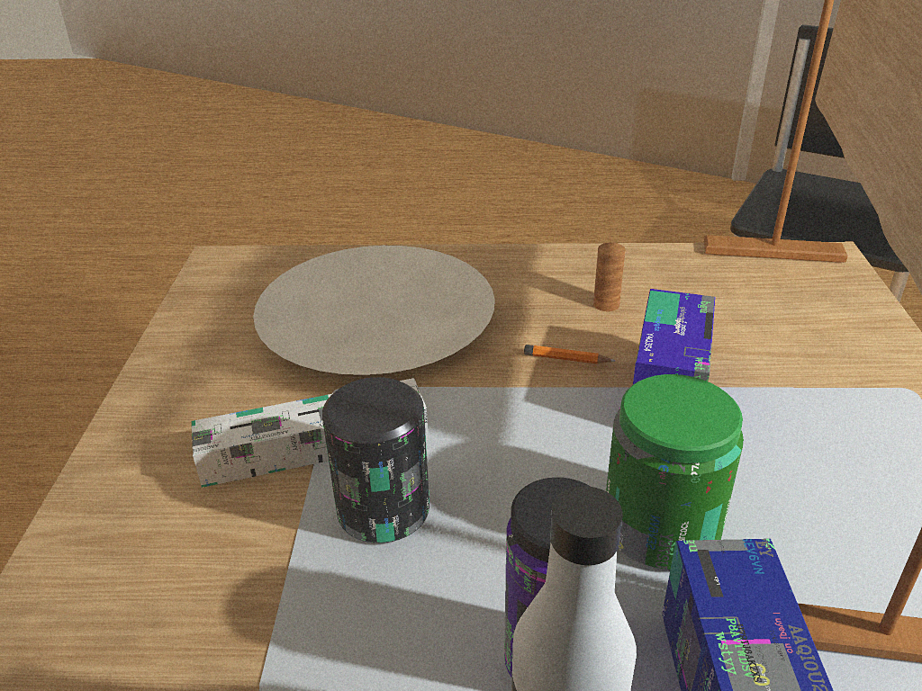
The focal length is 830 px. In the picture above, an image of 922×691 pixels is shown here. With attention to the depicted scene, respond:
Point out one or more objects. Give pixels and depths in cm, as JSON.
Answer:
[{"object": "jar", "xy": [673, 464], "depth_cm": 55.6}, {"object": "pencil", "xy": [565, 354], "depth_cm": 82.8}]

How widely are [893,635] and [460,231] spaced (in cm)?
261.2

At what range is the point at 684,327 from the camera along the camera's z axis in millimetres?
737

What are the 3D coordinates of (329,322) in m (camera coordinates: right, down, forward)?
(-0.140, -0.024, 0.888)

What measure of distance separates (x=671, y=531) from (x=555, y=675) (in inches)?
8.98

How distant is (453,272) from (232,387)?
28.5 cm

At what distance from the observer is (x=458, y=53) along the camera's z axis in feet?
12.29

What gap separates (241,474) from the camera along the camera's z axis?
0.70 metres

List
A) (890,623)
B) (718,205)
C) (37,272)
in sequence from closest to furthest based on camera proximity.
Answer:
(890,623) < (37,272) < (718,205)

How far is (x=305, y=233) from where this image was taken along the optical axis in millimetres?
3088

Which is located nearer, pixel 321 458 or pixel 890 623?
pixel 890 623

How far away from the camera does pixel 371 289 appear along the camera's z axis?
94.2 centimetres

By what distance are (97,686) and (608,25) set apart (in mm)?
3281

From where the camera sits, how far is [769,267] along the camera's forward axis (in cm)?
97.5

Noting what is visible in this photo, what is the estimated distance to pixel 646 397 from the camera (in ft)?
1.93

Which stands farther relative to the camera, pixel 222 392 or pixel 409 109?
pixel 409 109

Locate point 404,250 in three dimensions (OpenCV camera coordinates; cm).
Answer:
(-6.7, -11.3, 99.0)

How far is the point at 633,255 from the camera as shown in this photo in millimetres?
1006
